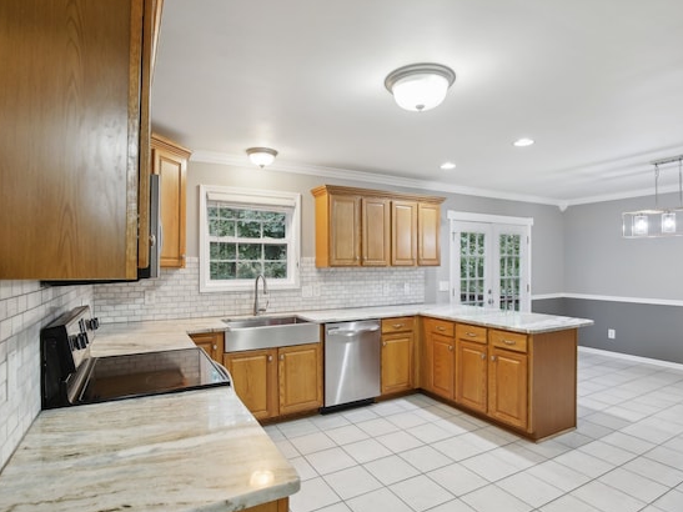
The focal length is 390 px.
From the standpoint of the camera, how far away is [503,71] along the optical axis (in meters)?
2.15

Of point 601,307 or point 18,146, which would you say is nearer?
point 18,146

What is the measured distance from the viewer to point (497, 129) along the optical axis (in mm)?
3094

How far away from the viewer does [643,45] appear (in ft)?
6.23

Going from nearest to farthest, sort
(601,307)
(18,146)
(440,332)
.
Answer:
(18,146), (440,332), (601,307)

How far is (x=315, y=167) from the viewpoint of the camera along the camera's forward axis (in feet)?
13.9

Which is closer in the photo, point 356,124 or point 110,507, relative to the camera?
point 110,507

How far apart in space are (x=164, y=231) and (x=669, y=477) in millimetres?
3974

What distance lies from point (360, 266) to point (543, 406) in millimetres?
2065

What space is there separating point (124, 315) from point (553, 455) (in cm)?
357

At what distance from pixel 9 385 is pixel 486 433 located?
3.22 meters

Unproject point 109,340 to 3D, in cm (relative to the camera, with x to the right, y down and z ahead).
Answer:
(-151, 55, 252)

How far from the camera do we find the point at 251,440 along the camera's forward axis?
1.11m

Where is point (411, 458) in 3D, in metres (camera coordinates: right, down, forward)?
(0.50, 1.45, 2.80)

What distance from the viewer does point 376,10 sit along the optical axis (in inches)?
64.0

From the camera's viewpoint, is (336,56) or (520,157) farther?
(520,157)

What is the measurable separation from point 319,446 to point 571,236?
18.2ft

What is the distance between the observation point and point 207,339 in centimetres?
306

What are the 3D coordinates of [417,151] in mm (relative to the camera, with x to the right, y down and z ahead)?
(725, -996, 3722)

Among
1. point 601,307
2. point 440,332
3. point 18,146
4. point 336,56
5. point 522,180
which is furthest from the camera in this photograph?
point 601,307

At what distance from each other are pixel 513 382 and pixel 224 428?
2.70 m

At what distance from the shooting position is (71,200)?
0.73 meters

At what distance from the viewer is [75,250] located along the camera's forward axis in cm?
74
